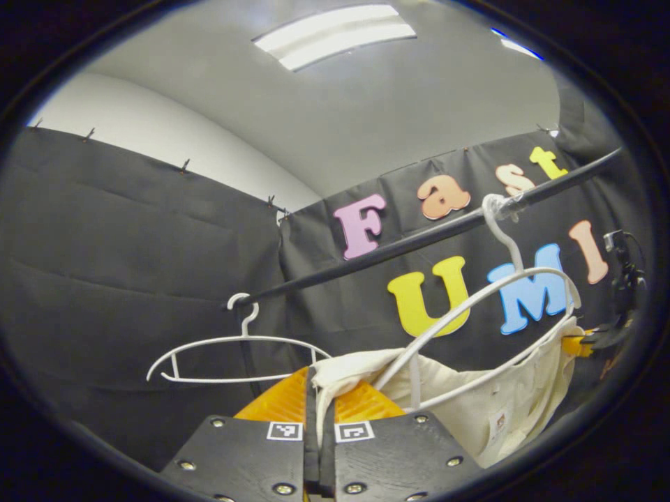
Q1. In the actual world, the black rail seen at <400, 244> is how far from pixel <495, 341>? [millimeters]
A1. 775 mm.

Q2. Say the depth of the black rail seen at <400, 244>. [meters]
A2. 0.275 m.

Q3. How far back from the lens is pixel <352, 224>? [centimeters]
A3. 125.3 cm.

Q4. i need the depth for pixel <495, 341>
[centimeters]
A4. 63.4 cm.

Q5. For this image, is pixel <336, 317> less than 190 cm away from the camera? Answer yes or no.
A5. Yes.

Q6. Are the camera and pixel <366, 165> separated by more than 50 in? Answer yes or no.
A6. Yes.

